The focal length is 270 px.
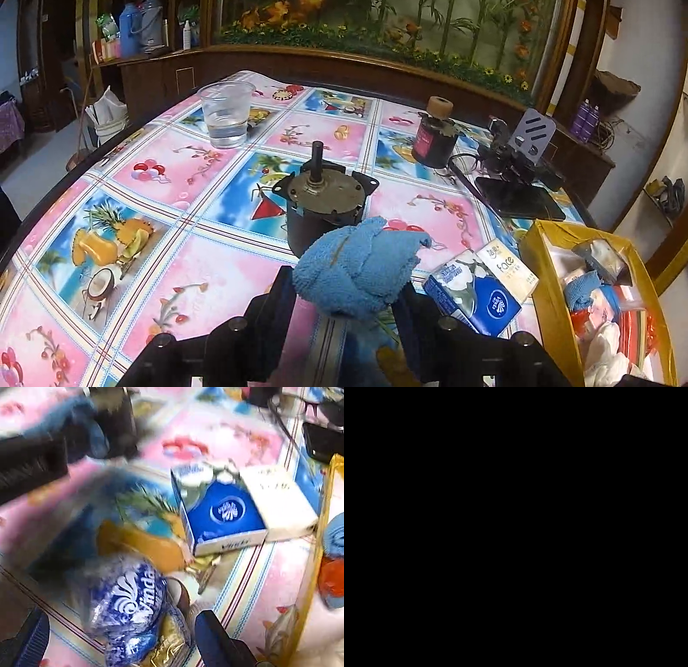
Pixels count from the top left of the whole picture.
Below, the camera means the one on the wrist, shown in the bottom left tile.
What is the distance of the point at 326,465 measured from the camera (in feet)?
0.851

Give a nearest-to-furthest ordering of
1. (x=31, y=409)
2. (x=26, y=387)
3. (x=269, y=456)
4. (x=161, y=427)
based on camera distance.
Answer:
1. (x=269, y=456)
2. (x=161, y=427)
3. (x=31, y=409)
4. (x=26, y=387)

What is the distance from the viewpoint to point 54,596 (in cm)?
16.8

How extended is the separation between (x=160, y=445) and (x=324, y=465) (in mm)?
185

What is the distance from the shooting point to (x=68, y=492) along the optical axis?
0.229 meters

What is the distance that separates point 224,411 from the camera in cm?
31.7

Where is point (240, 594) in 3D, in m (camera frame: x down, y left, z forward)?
(0.044, -0.047, 0.171)

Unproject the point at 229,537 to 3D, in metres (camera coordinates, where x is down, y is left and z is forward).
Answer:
(0.006, -0.038, 0.172)

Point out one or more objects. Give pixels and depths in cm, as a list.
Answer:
- blue Vinda tissue pack [129,595]: 13.8 cm

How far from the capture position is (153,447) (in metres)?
0.265

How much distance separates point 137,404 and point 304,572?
28.3cm

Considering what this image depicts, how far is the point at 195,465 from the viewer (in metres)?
0.208

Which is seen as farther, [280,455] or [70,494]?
[280,455]

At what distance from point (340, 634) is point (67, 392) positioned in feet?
1.536

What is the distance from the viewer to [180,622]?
0.141m

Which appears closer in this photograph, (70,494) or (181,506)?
(181,506)

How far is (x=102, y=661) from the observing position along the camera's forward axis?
0.466 ft
